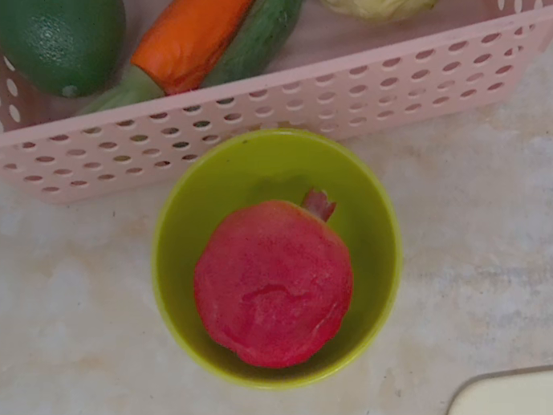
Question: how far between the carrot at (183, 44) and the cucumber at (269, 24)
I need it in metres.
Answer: I get 0.05 m.

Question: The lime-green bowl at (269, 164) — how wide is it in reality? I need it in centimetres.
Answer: roughly 11 cm

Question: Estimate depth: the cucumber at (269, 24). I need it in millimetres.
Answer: Close to 288 mm.

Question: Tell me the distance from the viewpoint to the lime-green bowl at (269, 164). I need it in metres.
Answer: Approximately 0.26 m.

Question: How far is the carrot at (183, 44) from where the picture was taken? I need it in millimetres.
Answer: Depth: 276 mm.

